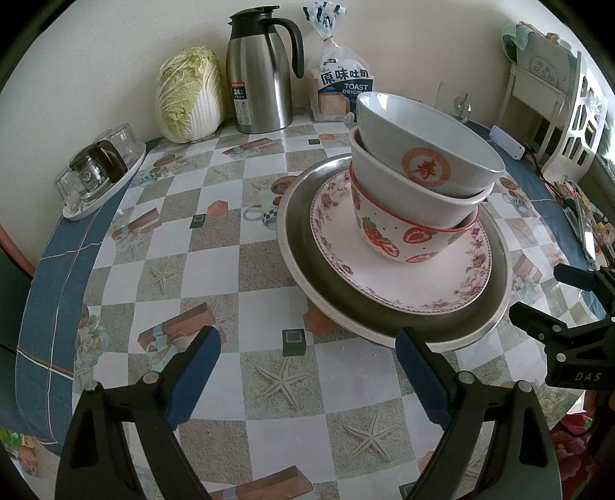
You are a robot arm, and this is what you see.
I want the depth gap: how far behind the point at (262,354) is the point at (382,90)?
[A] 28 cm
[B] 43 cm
[A] 28 cm
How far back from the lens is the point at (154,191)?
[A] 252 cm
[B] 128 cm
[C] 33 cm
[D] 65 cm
[C] 33 cm
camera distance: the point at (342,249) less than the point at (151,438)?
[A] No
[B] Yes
[A] No
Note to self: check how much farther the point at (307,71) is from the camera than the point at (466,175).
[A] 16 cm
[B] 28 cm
[B] 28 cm
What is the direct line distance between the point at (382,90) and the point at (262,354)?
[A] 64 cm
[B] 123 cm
[A] 64 cm
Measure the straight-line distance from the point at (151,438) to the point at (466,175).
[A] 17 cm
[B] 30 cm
[A] 17 cm
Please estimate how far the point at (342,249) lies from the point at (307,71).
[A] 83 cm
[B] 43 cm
[B] 43 cm
